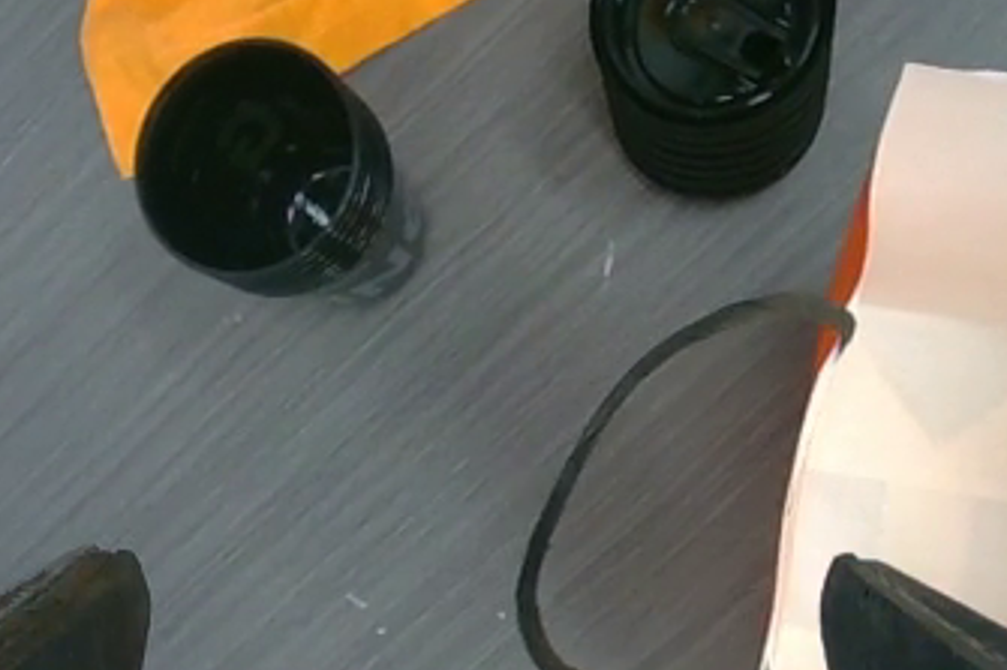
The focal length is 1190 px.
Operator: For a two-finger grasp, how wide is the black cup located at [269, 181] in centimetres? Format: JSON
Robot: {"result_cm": 9.5}
